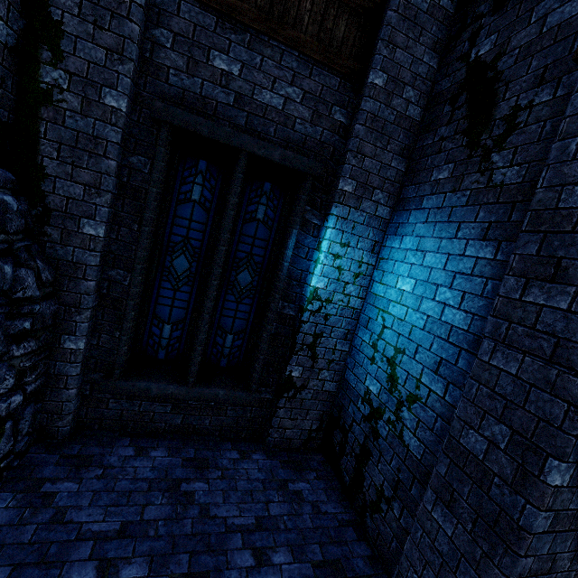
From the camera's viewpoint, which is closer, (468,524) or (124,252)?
(468,524)

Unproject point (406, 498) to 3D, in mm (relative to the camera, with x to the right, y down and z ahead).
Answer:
(1342, 2391, 3291)

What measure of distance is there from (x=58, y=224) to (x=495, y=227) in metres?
4.86

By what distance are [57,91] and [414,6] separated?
4.67 meters

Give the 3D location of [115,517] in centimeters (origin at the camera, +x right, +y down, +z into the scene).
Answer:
(-191, 250, 317)

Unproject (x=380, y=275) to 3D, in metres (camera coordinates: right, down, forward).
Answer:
(1.47, -0.23, 4.65)

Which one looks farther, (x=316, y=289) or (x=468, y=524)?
(x=316, y=289)

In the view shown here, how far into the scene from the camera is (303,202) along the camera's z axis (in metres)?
4.29

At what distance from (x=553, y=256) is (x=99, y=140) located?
457cm

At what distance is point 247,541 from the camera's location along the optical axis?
10.8 ft

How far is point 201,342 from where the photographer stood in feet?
14.1

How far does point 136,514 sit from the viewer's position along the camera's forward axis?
326 cm

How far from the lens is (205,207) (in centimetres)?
438

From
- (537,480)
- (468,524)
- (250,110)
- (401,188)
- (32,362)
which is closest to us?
(537,480)

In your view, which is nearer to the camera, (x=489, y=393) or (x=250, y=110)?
(x=489, y=393)

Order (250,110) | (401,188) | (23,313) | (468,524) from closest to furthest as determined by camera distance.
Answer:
(468,524) < (23,313) < (250,110) < (401,188)

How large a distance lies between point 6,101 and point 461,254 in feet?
17.1

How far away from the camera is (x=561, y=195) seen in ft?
7.26

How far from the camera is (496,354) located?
94.8 inches

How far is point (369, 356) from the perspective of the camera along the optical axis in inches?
176

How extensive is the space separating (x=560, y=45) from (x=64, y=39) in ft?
16.4

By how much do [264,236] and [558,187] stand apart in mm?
3512

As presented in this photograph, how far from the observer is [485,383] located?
2.44 m
